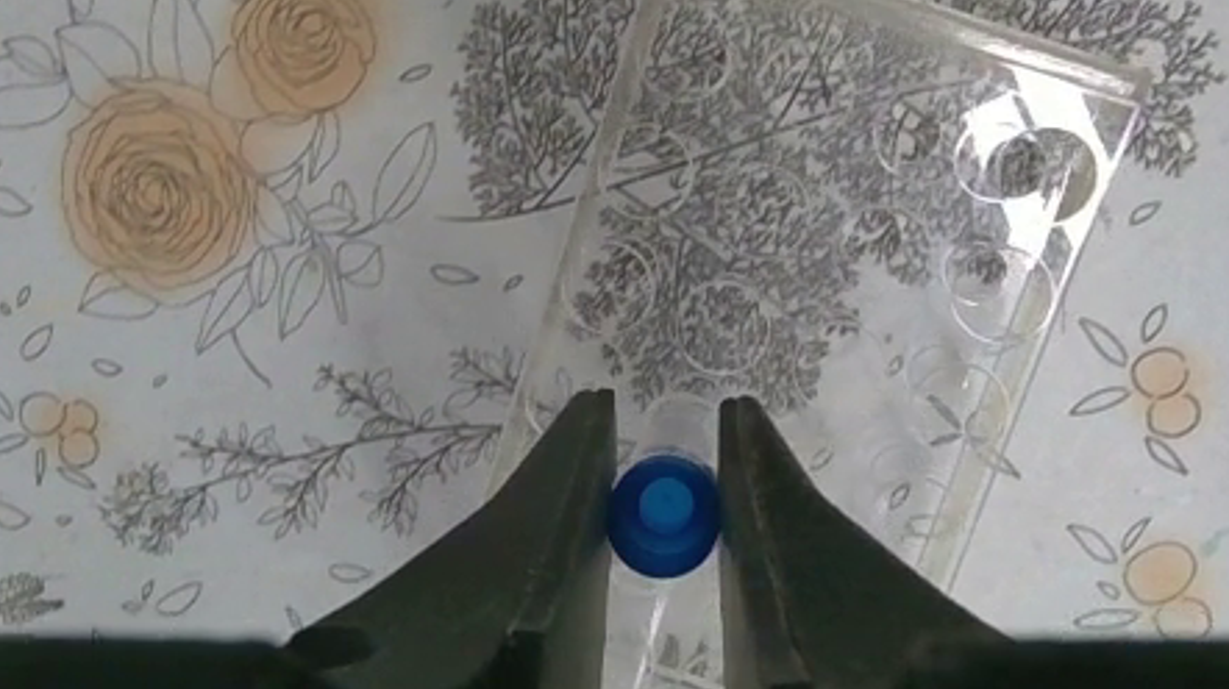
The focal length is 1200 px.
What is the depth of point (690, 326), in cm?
21.8
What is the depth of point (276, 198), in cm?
22.3
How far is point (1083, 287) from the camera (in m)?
0.21
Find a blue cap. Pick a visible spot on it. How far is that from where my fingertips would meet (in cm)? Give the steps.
Where the fingertips would meet: at (670, 419), depth ≈ 14.9 cm
Blue cap: at (660, 504), depth ≈ 13.0 cm
Ahead = object depth − fingertip depth = 13.0 − 14.9 = -1.9 cm
Right of the fingertips ≈ -0.1 cm
Down from the fingertips ≈ 0.7 cm
Straight-line distance = √(ahead² + right² + down²) = √((-1.9)² + (-0.1)² + 0.7²) = 2.0 cm
